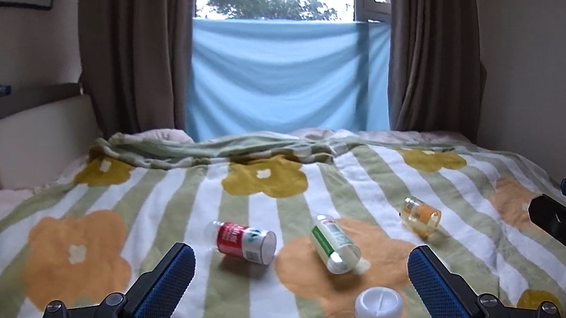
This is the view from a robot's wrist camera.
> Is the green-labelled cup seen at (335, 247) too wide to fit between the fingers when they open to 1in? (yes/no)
yes
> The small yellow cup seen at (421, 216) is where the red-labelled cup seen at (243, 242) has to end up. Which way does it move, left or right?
right
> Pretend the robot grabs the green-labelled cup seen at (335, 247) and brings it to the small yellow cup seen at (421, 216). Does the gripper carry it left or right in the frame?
right
